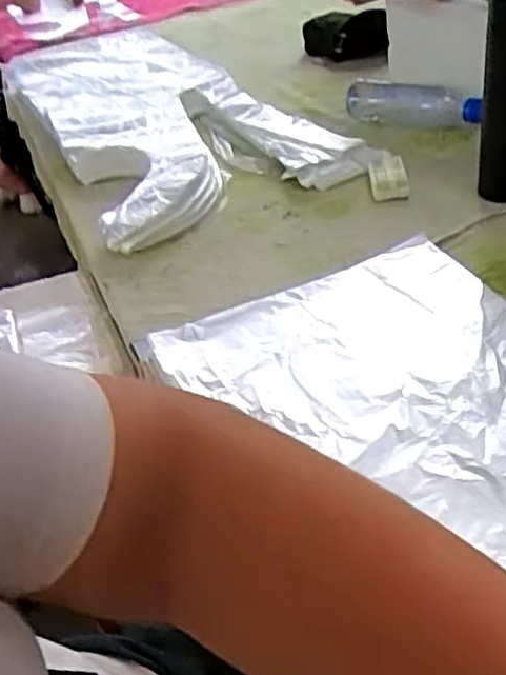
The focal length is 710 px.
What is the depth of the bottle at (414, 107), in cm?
102.1
